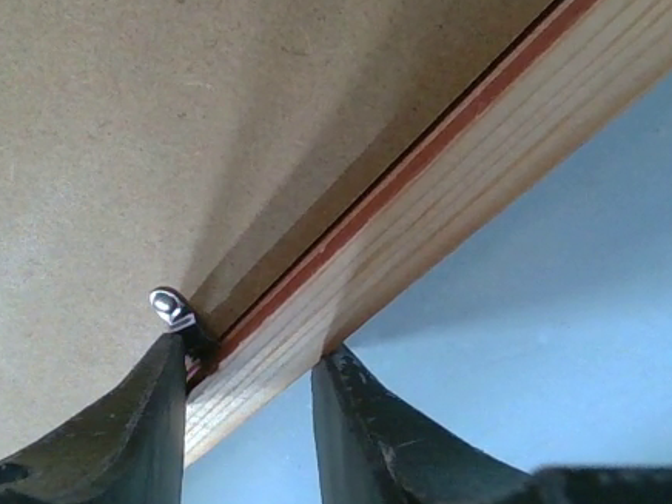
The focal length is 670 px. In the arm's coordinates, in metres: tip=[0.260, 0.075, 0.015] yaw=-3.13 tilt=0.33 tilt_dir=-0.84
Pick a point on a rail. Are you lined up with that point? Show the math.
Rail: at (523, 82)
Going straight down, the gripper lands at: (252, 345)
Offset right in the picture: about 0.041 m
Offset up in the picture: about 0.070 m
Picture right, in the arm's axes = (cos(yaw), sin(yaw)) = (cos(-3.13), sin(-3.13)) = (-1.000, -0.012)
Picture up, in the arm's axes = (-sin(yaw), cos(yaw)) = (0.012, -1.000)
Move = offset right * picture right + offset up * picture up = 0.041 * (-1.000, -0.012) + 0.070 * (0.012, -1.000) = (-0.040, -0.070) m
Goal = tip + move = (0.260, 0.075) + (-0.040, -0.070) = (0.220, 0.005) m
Distance to move = sqrt((-0.040)^2 + (-0.070)^2) = 0.081 m
Lined up (within 0.02 m)? 0.081 >= 0.02, so no
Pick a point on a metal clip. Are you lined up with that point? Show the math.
Metal clip: at (171, 307)
Going straight down, the gripper lands at: (252, 345)
Offset right in the picture: about -0.016 m
Offset up in the picture: about 0.012 m
Picture right, in the arm's axes = (cos(yaw), sin(yaw)) = (cos(-3.13), sin(-3.13)) = (-1.000, -0.012)
Picture up, in the arm's axes = (-sin(yaw), cos(yaw)) = (0.012, -1.000)
Move = offset right * picture right + offset up * picture up = -0.016 * (-1.000, -0.012) + 0.012 * (0.012, -1.000) = (0.016, -0.012) m
Goal = tip + move = (0.260, 0.075) + (0.016, -0.012) = (0.276, 0.063) m
Distance to move = sqrt(0.016^2 + (-0.012)^2) = 0.02000 m
Lined up (within 0.02 m)? 0.02000 >= 0.02, so no
